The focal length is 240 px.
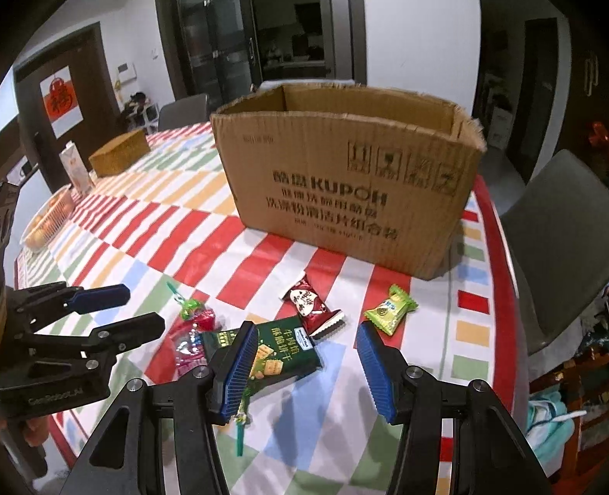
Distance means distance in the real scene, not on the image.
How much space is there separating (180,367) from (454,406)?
0.602 feet

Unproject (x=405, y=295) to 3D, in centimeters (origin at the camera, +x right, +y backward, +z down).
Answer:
(9.1, -19.8, 4.2)

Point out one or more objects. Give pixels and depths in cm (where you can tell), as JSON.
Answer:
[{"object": "light green candy", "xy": [388, 309], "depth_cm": 19.2}, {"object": "open cardboard box", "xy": [350, 170], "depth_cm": 17.0}, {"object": "red candy", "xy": [310, 302], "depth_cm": 19.7}, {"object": "dark green cracker pack", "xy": [280, 348], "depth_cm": 17.0}, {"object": "carton", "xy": [73, 170]}, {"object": "small brown box", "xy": [120, 152], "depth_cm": 54.0}]

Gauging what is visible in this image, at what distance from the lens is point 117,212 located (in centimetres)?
39.1

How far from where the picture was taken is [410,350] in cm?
17.6

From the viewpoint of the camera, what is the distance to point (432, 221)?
16.6 cm

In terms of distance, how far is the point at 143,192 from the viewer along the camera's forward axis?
16.69 inches

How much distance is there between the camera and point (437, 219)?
162mm

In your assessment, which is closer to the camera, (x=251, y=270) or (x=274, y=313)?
(x=274, y=313)

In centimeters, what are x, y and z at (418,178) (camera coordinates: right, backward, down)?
(7.9, -14.8, -4.9)

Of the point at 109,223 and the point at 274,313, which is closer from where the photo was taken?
the point at 274,313

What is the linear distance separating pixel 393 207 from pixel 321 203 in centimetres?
6.4

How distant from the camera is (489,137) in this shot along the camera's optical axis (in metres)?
2.245

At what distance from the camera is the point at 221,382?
0.071 meters

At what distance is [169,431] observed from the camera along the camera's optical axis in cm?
13.6

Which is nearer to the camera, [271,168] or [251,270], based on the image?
[271,168]

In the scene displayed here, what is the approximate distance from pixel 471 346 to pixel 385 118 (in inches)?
10.53

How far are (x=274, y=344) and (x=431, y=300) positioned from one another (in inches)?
6.02
